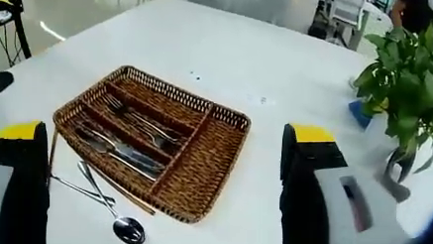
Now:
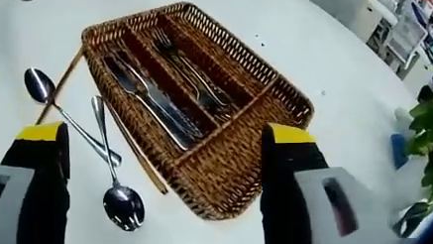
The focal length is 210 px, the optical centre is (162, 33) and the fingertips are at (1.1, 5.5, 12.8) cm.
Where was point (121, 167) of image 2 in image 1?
[116, 205]
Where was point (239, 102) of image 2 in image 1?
[186, 134]
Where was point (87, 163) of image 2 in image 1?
[92, 209]
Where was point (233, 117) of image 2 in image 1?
[182, 148]
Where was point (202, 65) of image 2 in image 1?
[151, 115]
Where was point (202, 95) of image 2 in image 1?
[157, 138]
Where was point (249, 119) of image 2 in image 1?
[198, 144]
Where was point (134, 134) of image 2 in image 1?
[116, 181]
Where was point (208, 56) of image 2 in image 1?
[151, 107]
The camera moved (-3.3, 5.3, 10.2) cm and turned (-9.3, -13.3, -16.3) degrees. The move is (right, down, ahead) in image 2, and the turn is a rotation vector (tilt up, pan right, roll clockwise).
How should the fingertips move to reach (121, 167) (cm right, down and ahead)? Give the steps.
Match in image 1: (116, 205)
Lens distortion: too large to triangulate
Depth ≈ 22.3 cm
Right of the camera ≈ -5.2 cm
Down from the camera ≈ 17.0 cm
From the fingertips = (right, down, depth) − fingertips = (-5.2, 17.0, 22.3) − (1.1, 5.5, 12.8) = (-6.3, 11.5, 9.5) cm
Between the fingers? no
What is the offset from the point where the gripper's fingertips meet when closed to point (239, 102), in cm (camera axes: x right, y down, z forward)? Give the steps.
Match in image 1: (186, 134)
Lens distortion: too large to triangulate
Depth ≈ 31.3 cm
Right of the camera ≈ 12.6 cm
Down from the camera ≈ 11.3 cm
From the fingertips = (right, down, depth) − fingertips = (12.6, 11.3, 31.3) − (1.1, 5.5, 12.8) = (11.5, 5.8, 18.5) cm
Between the fingers? no
